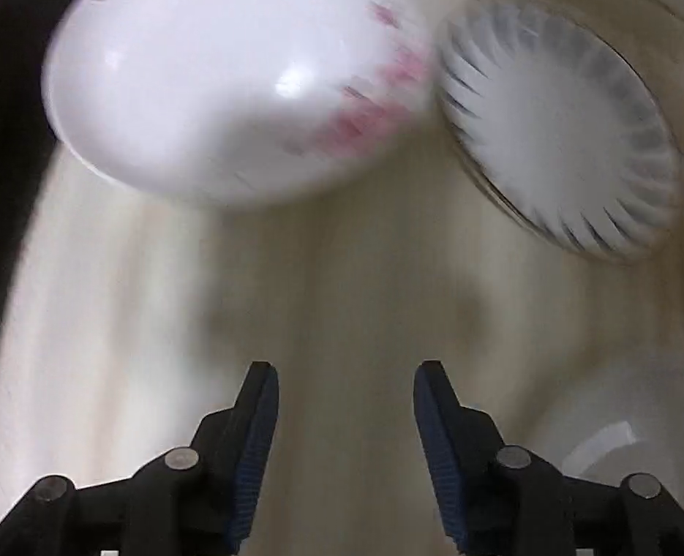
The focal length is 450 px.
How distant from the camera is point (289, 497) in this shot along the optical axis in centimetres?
20.9

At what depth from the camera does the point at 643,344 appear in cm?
25.8

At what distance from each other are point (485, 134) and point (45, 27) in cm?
33.4

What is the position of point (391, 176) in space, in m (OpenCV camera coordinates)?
(0.029, -0.059, 0.256)

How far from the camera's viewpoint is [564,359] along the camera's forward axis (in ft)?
0.81

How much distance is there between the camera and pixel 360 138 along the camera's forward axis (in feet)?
0.77

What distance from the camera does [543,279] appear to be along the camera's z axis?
25.7cm

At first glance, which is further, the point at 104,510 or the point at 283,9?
the point at 283,9

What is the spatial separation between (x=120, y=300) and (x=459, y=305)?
0.610 ft

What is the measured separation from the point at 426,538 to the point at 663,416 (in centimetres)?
18.0

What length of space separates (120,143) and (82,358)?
0.415ft

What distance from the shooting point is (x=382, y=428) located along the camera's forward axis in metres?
0.22

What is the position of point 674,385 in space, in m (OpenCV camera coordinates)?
(0.231, 0.078, 0.243)

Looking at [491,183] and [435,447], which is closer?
[435,447]

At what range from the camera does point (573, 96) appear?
297 mm

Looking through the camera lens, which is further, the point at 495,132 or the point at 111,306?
the point at 495,132

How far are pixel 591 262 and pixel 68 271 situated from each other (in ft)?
1.06

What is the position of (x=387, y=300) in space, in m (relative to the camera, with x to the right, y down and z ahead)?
(0.024, 0.012, 0.240)

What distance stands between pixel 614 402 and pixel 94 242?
0.33m

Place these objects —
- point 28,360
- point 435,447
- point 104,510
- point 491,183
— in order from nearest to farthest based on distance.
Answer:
point 104,510
point 435,447
point 28,360
point 491,183

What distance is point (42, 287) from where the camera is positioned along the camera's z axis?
8.30 inches

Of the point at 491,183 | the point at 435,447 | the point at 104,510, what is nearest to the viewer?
the point at 104,510

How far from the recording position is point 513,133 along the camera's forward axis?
0.28m
